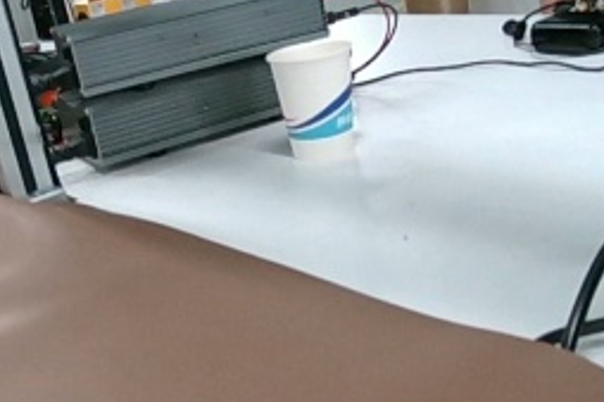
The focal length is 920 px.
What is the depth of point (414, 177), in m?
0.66
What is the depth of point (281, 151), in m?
0.79
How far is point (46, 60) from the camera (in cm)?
82.9
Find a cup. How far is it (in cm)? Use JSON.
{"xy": [312, 72], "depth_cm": 71.0}
